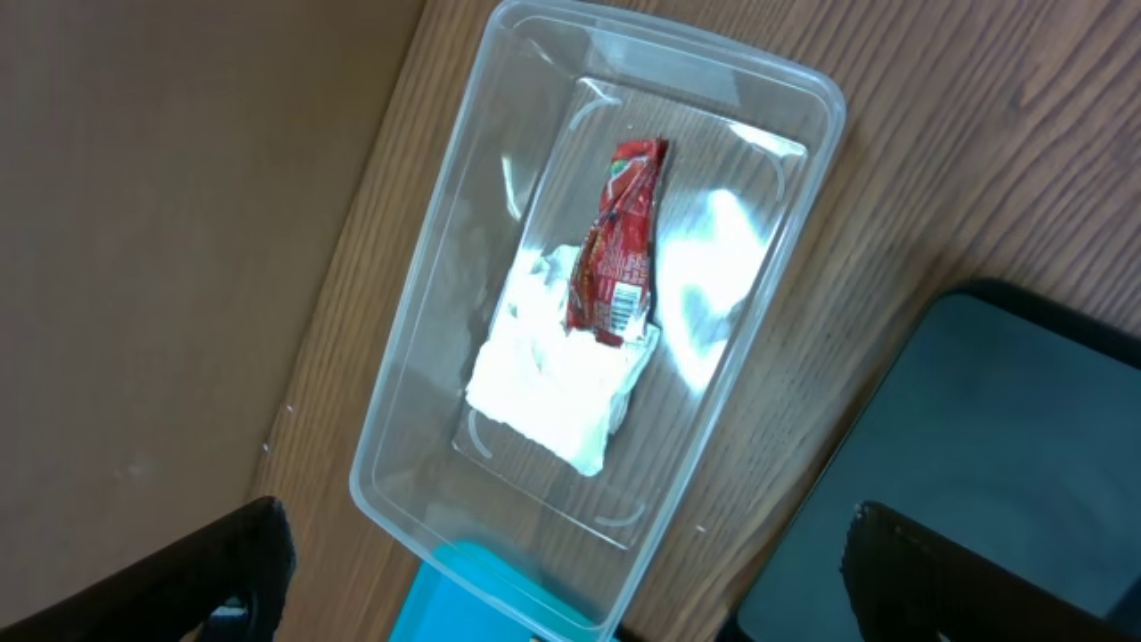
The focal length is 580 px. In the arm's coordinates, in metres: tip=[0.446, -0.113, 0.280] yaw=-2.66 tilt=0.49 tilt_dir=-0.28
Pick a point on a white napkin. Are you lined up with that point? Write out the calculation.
White napkin: pixel (553, 380)
Going straight down, the gripper lands at: (735, 335)
Offset right in the picture ≈ -0.115 m
Offset up in the picture ≈ -0.034 m
Picture right, in the arm's axes = (cos(yaw), sin(yaw)) = (cos(-2.66), sin(-2.66)) = (-0.886, -0.463)
Picture up, in the arm's axes = (-sin(yaw), cos(yaw)) = (0.463, -0.886)
Move = offset right × picture right + offset up × picture up = -0.115 × (-0.886, -0.463) + (-0.034) × (0.463, -0.886) = (0.086, 0.083) m
Goal = tip + move = (0.446, -0.113) + (0.086, 0.083) = (0.532, -0.030) m
Distance to move = √(0.086² + 0.083²) = 0.120 m
Lined up (within 0.02 m)? 0.120 ≥ 0.02, so no
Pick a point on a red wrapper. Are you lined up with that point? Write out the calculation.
Red wrapper: pixel (608, 305)
Going straight down, the gripper lands at: (735, 335)
Offset right in the picture ≈ -0.073 m
Offset up in the picture ≈ 0.019 m
Picture right, in the arm's axes = (cos(yaw), sin(yaw)) = (cos(-2.66), sin(-2.66)) = (-0.886, -0.463)
Picture up, in the arm's axes = (-sin(yaw), cos(yaw)) = (0.463, -0.886)
Move = offset right × picture right + offset up × picture up = -0.073 × (-0.886, -0.463) + 0.019 × (0.463, -0.886) = (0.073, 0.017) m
Goal = tip + move = (0.446, -0.113) + (0.073, 0.017) = (0.519, -0.096) m
Distance to move = √(0.073² + 0.017²) = 0.075 m
Lined up (within 0.02 m)? 0.075 ≥ 0.02, so no
